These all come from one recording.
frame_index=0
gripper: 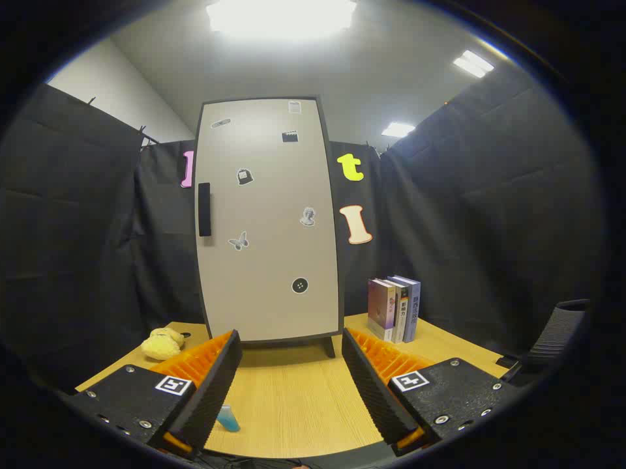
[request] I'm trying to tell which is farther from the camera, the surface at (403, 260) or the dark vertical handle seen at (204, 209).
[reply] The surface at (403, 260)
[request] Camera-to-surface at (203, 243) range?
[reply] 18.8 inches
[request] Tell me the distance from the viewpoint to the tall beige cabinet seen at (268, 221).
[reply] 20.0 inches
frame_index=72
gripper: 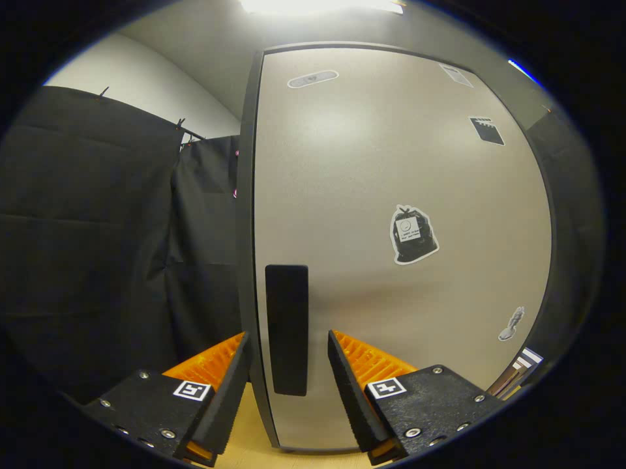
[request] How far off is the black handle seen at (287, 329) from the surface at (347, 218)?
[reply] 4.3 inches
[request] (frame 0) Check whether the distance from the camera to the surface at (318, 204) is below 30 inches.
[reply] Yep
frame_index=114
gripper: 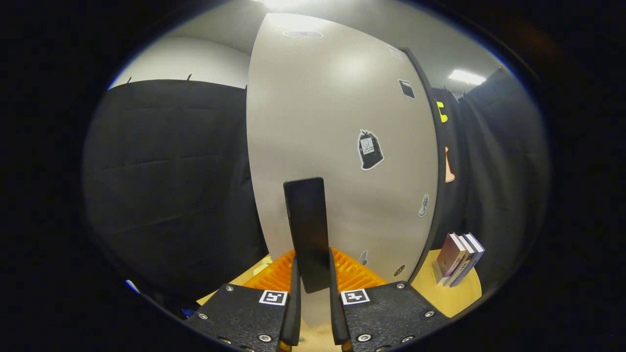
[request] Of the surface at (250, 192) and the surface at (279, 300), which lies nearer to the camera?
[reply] The surface at (279, 300)
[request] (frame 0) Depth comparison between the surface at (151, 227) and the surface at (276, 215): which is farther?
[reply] The surface at (151, 227)
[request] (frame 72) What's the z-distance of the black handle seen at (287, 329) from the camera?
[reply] 5.8 inches
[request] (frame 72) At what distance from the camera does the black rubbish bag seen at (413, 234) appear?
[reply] 6.2 inches
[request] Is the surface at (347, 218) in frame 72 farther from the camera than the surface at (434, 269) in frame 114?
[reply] Nope
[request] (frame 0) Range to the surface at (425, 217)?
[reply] 45.4 inches
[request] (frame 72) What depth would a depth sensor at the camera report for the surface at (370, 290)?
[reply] 6.2 inches
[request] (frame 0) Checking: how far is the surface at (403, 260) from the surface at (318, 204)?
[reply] 38.5 inches
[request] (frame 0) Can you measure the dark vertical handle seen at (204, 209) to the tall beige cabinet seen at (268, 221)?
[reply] 6.4 inches
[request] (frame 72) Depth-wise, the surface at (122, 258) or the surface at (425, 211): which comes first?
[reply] The surface at (425, 211)
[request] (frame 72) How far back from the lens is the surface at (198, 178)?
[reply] 37.0 inches
